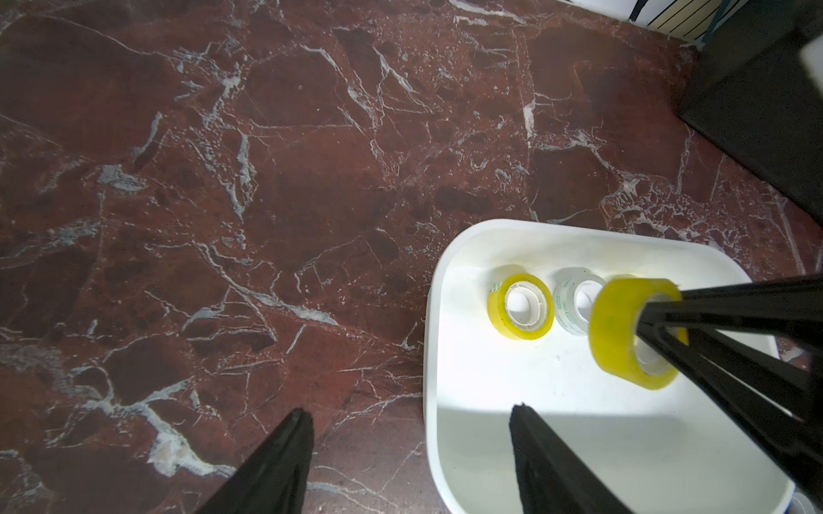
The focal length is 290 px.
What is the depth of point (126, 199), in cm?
20.8
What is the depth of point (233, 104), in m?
0.238
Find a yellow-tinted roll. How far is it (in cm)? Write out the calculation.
Pixel: (624, 297)
Endpoints: (631, 381), (637, 278)
Size in pixels = √((637 − 631)² + (381 − 278)²) = 103 px
Actual size ≈ 4.6 cm
Depth = focal length × actual size / size in pixels = 290 × 4.6 / 103 = 13.0 cm
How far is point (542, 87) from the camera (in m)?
0.301
